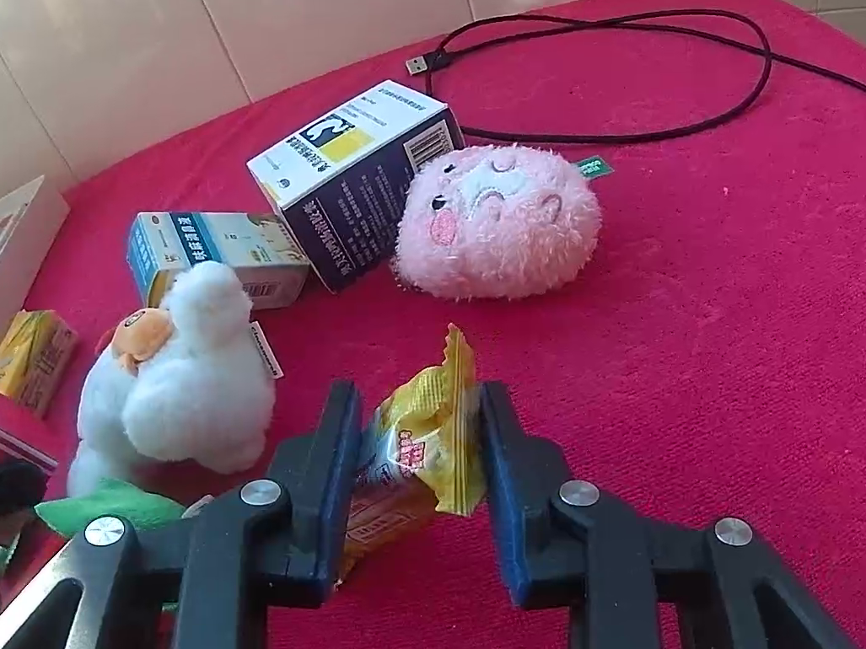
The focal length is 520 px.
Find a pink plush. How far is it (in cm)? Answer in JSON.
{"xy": [494, 222], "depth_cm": 16.5}
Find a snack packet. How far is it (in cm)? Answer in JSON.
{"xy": [419, 465], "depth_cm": 9.1}
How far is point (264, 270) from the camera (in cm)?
20.4
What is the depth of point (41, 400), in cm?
22.2
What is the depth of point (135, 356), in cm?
14.9
